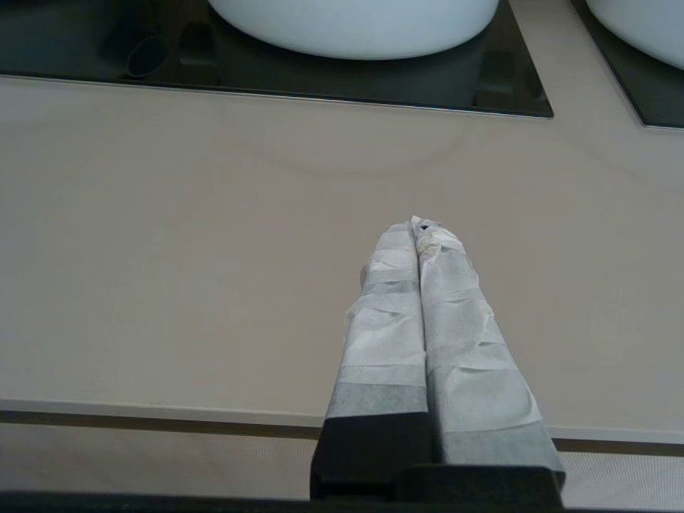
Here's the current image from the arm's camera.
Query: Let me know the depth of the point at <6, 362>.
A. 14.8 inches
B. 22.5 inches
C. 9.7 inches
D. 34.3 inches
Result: C. 9.7 inches
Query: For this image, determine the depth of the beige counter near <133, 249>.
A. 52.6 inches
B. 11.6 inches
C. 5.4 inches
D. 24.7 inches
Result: B. 11.6 inches
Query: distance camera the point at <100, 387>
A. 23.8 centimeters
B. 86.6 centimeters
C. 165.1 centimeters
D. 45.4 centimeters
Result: A. 23.8 centimeters
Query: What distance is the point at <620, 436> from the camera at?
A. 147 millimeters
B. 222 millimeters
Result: B. 222 millimeters
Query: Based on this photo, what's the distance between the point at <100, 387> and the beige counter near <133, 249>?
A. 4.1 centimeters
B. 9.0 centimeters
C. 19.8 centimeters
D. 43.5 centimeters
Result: B. 9.0 centimeters
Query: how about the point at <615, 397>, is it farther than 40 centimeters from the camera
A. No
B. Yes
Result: A. No
